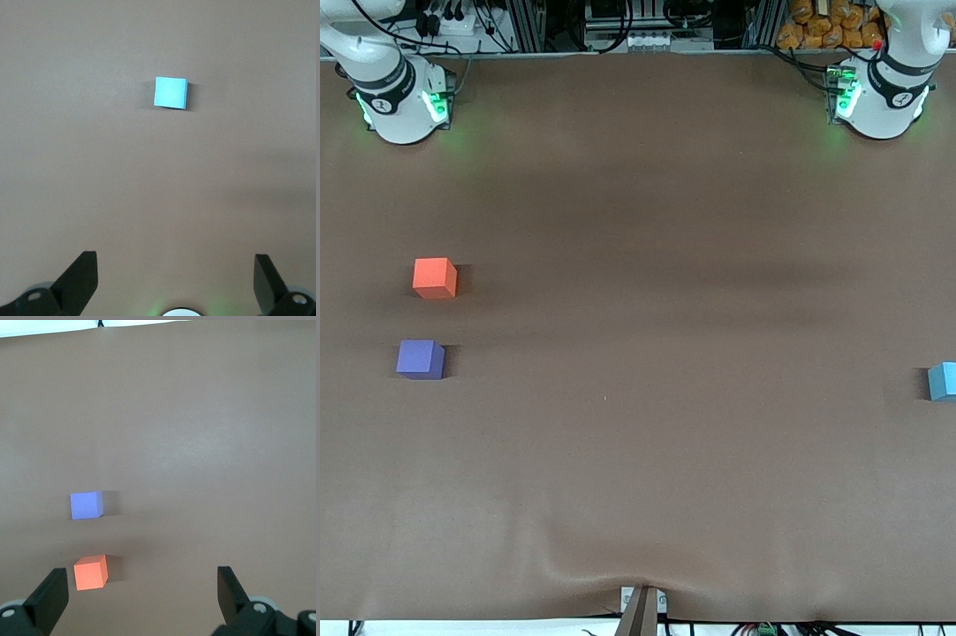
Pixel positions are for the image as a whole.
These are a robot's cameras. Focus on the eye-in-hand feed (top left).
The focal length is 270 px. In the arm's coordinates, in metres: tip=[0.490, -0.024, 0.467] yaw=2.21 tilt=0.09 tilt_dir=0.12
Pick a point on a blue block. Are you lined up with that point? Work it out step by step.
Blue block: at (171, 93)
Going straight down, the gripper lands at: (197, 162)
Error right in the image ≈ -0.047 m
Error up in the image ≈ 0.151 m
Image right, in the arm's axes = (cos(yaw), sin(yaw)) = (cos(2.21), sin(2.21)) = (-0.597, 0.803)
Image up, in the arm's axes = (-sin(yaw), cos(yaw)) = (-0.803, -0.597)
Move = error right × image right + error up × image up = -0.047 × (-0.597, 0.803) + 0.151 × (-0.803, -0.597) = (-0.093, -0.128) m
Goal = tip + move = (0.490, -0.024) + (-0.093, -0.128) = (0.397, -0.152) m
Distance to move = √((-0.093)² + (-0.128)²) = 0.158 m
Lined up (within 0.02 m)? 0.158 ≥ 0.02, so no
